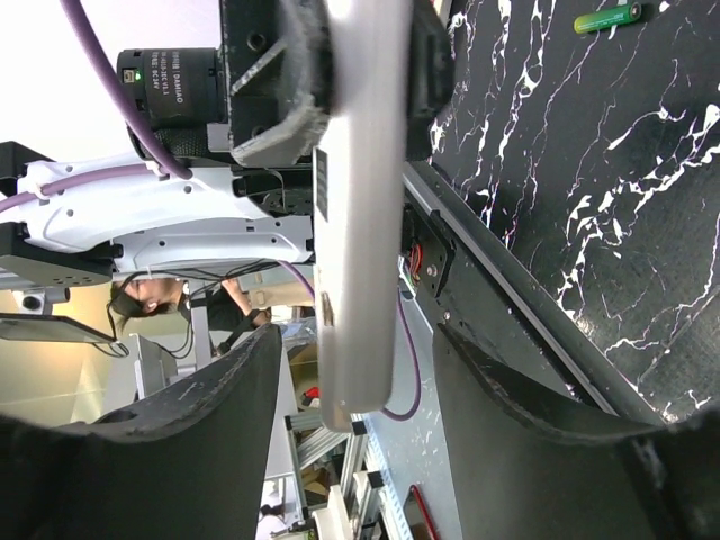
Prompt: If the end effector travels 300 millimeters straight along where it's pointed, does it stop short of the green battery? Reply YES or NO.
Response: NO

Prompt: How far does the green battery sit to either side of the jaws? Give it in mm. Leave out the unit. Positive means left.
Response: -152

